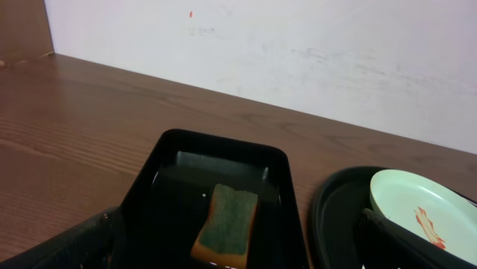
Q1. quick one: does the small rectangular black tray at <196, 160> move right or left to get to the plate at <416, 202>?
A1. right

Q2. Answer down or up: on screen, which way is the small rectangular black tray at <196, 160> from the plate at <416, 202>?
A2. up

